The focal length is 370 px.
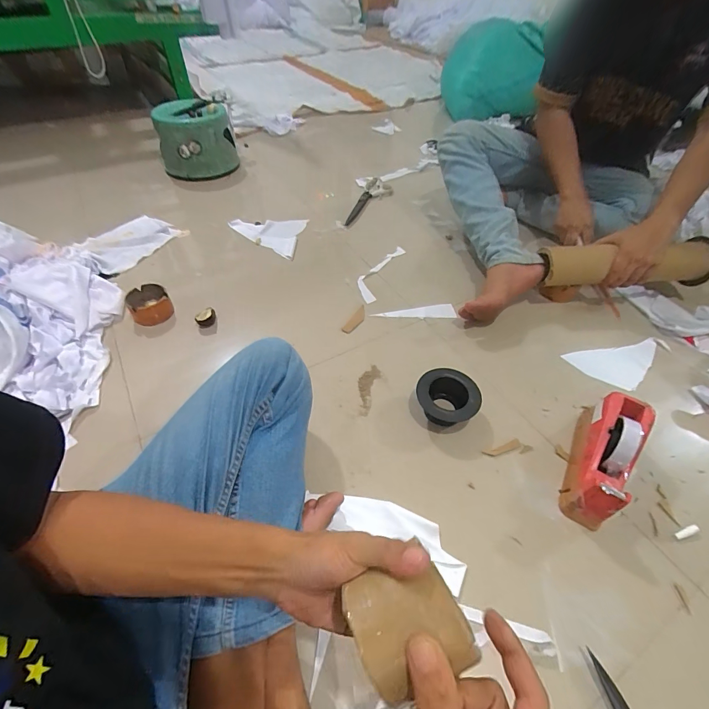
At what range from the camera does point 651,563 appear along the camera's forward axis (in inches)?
20.54

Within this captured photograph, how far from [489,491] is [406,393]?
21.3cm

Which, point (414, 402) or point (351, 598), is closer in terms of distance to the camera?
point (351, 598)

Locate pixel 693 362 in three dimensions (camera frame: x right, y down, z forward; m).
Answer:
(0.715, 0.017, 0.778)

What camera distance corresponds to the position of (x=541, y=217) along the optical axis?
1124 mm

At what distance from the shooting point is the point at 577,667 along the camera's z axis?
442 mm

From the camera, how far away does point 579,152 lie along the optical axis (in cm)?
106.3

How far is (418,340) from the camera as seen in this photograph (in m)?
0.79

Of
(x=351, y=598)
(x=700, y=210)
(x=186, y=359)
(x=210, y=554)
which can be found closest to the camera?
(x=351, y=598)

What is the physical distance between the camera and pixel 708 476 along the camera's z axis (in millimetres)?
610

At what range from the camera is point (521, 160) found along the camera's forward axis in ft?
3.50

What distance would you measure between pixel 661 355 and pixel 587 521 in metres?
0.46

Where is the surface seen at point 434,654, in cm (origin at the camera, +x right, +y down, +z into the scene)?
(4.8, 18.0, 22.1)

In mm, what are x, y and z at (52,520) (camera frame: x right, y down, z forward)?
(-254, 140, 311)

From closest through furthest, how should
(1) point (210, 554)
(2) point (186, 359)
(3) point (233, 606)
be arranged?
(1) point (210, 554) → (3) point (233, 606) → (2) point (186, 359)

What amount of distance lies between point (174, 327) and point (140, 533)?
566 millimetres

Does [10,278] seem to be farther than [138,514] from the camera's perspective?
Yes

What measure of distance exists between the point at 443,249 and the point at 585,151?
501mm

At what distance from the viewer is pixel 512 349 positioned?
785mm

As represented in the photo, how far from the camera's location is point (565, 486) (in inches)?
22.99

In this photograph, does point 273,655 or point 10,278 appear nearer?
point 273,655

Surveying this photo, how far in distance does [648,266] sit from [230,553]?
958 millimetres

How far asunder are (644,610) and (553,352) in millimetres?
453
